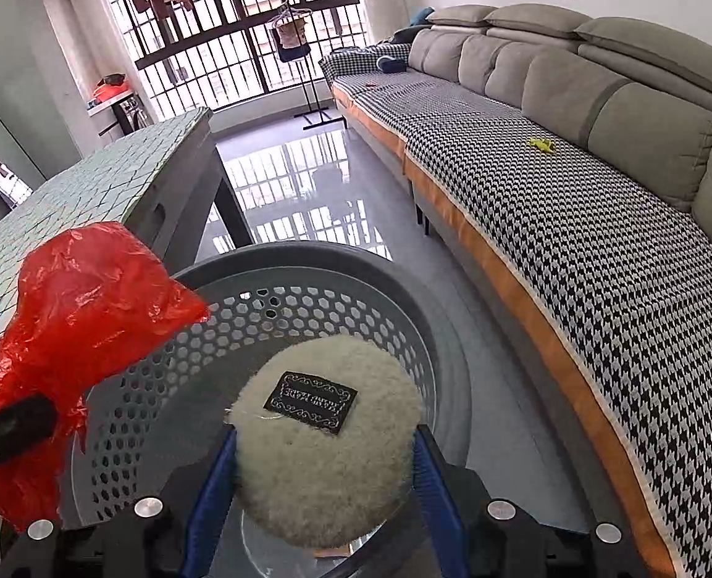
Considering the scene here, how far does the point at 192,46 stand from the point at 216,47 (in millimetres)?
240

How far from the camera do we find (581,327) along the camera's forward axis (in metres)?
0.52

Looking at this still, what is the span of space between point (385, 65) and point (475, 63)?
0.89m

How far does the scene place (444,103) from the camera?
1500 mm

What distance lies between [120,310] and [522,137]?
1241mm

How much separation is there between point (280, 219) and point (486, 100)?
1.16 meters

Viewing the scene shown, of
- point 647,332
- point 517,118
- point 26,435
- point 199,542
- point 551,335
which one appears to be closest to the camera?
point 199,542

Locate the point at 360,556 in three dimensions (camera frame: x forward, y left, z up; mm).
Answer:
(114, -3, -96)

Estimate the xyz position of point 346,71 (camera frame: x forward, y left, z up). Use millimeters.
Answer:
(2414, 38, 1579)

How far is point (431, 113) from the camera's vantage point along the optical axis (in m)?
1.35

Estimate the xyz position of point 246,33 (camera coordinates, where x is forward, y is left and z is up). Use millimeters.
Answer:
(3069, 1004, 2621)

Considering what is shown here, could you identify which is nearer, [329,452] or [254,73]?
[329,452]

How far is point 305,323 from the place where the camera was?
31.3 centimetres

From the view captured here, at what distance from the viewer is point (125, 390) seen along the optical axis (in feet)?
0.83

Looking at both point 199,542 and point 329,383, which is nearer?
point 199,542

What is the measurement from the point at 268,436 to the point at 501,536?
0.07 m

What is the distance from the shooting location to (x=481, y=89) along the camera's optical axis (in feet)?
5.28

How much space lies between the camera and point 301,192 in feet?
6.83

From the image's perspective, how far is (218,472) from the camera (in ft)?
0.28

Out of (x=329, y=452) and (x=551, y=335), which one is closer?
(x=329, y=452)

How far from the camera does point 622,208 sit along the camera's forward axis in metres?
0.73

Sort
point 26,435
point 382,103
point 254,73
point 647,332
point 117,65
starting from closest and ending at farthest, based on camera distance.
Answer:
point 26,435 → point 647,332 → point 382,103 → point 117,65 → point 254,73

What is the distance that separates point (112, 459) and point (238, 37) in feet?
13.36
